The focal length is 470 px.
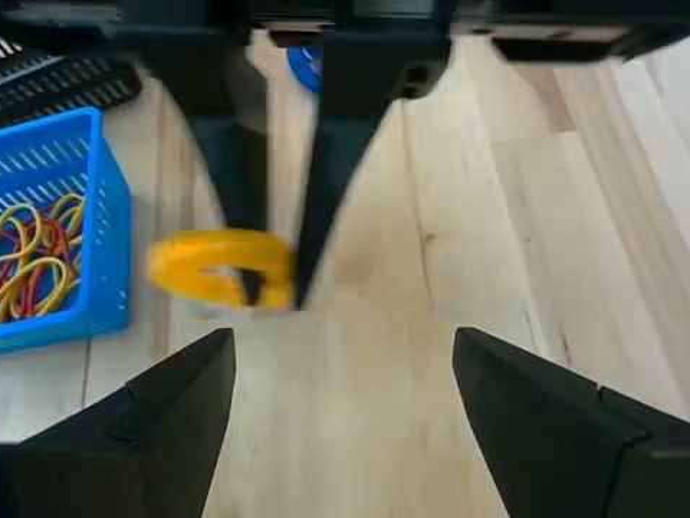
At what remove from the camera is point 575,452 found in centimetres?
7.0

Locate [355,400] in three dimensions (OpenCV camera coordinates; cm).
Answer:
(0.4, 6.3, 20.8)

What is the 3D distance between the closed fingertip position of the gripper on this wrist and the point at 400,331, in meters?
0.112

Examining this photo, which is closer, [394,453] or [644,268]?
[394,453]

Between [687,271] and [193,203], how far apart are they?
9.60 inches

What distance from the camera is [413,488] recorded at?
0.629 feet

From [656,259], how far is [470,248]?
0.080 m

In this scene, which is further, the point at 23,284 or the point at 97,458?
the point at 23,284

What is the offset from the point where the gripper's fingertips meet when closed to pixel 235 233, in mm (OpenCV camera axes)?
(-30, -27, 12)

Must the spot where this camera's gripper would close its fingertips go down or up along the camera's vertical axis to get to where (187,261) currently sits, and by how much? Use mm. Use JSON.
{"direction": "up", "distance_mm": 20}

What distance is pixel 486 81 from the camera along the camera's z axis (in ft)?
0.889

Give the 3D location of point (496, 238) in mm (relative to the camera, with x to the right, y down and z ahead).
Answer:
(73, -10, 232)

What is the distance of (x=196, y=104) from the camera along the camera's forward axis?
11.7 centimetres

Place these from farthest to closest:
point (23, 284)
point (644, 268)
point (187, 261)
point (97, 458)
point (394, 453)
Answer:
point (23, 284)
point (644, 268)
point (394, 453)
point (187, 261)
point (97, 458)

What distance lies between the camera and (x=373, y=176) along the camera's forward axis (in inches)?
10.02

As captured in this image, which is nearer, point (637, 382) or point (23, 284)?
point (637, 382)

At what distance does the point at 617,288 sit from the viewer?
21.6cm

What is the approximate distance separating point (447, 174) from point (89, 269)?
0.587 ft

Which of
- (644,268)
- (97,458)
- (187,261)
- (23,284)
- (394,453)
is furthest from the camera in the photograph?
(23,284)

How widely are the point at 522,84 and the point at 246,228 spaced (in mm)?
207

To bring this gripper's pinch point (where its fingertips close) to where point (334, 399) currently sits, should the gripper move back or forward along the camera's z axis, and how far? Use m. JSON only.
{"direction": "forward", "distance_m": 0.099}

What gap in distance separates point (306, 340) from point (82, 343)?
0.121 m

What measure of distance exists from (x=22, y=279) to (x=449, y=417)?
0.231 metres

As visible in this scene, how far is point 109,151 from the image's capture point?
23.0 centimetres

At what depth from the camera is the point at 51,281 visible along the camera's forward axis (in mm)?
241

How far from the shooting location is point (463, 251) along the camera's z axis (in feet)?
0.758

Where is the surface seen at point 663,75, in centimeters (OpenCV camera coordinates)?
(16.7, -9.6, 25.9)
